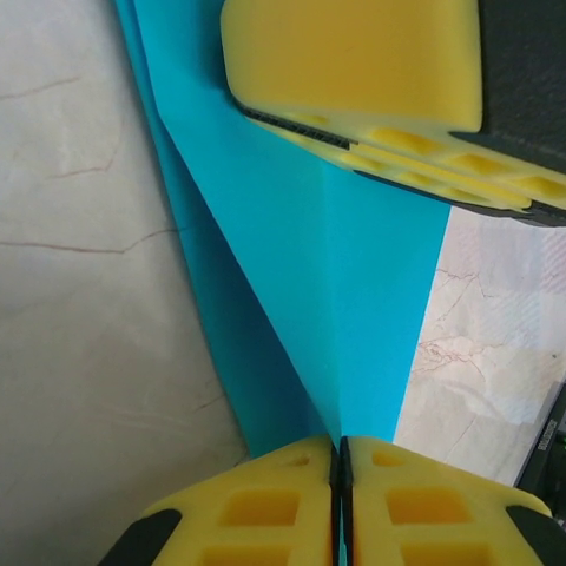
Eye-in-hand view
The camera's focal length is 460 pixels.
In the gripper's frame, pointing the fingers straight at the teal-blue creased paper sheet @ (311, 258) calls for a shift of 6 mm to the left and 37 mm up.
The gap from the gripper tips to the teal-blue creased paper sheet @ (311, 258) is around 41 mm.
